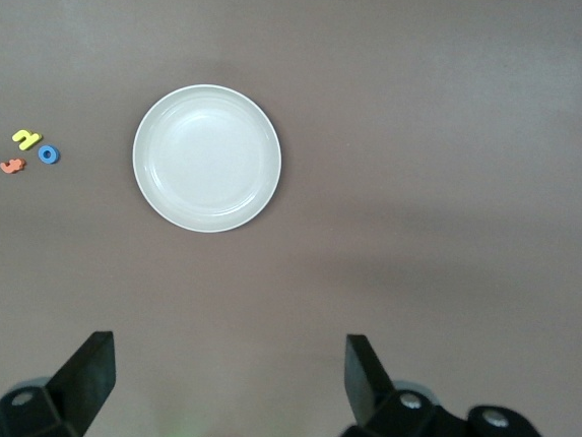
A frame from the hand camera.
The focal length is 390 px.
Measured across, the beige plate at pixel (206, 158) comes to 20.1 centimeters.
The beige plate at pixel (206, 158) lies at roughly 54.6 centimeters from the camera.
